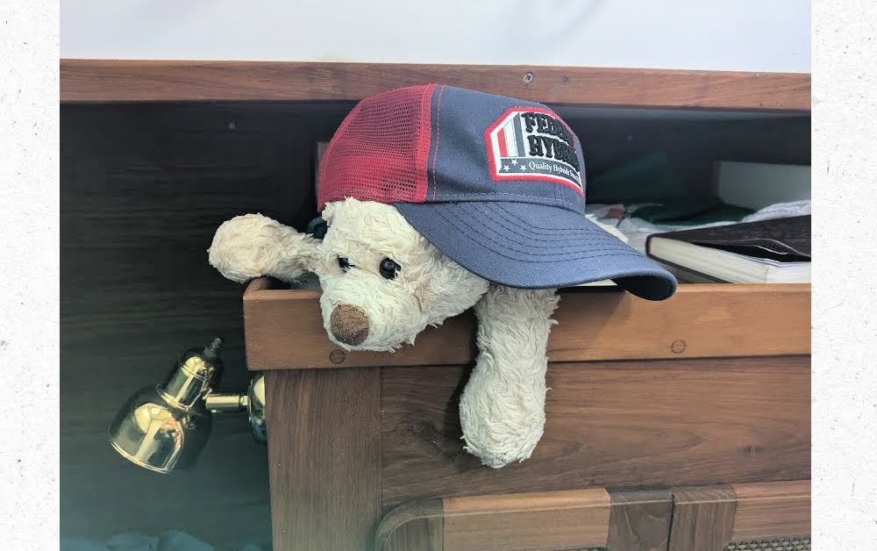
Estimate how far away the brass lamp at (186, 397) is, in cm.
60.1
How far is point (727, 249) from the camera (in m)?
0.600
